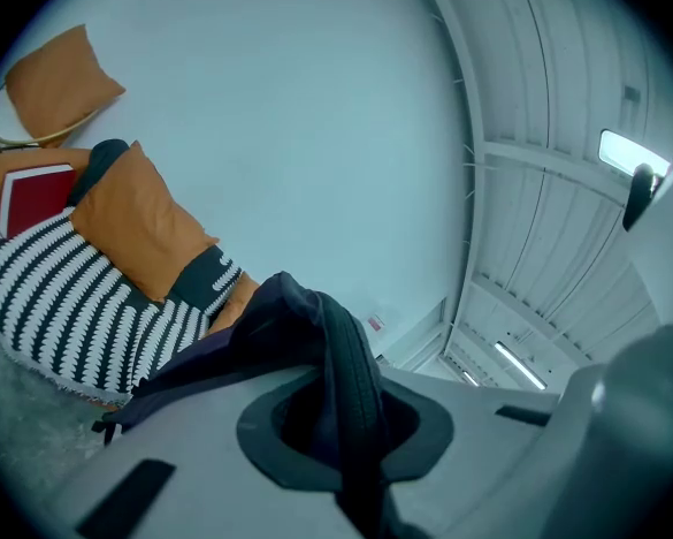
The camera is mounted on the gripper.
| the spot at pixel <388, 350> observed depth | 121.1 inches |
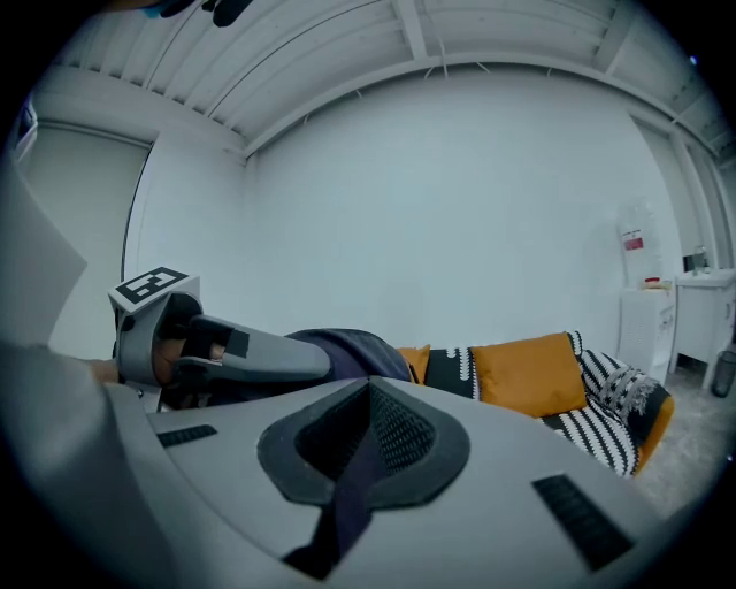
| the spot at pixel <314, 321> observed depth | 48.8 inches |
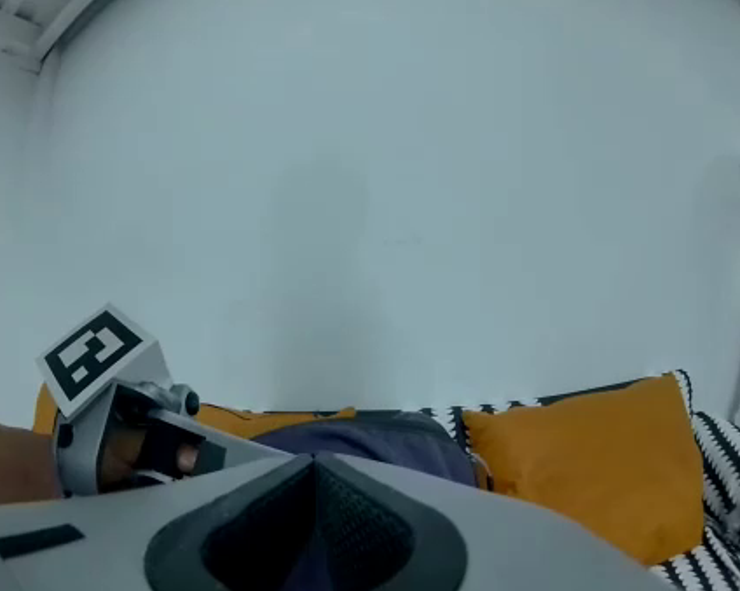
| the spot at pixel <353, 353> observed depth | 23.3 inches |
